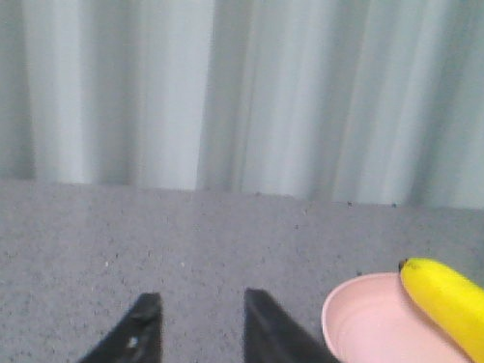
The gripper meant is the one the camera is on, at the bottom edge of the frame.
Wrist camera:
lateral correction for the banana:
Right
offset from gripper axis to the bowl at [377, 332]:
Right by 0.148 m, down by 0.158 m
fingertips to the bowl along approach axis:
0.234 m
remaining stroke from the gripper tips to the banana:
0.218 m
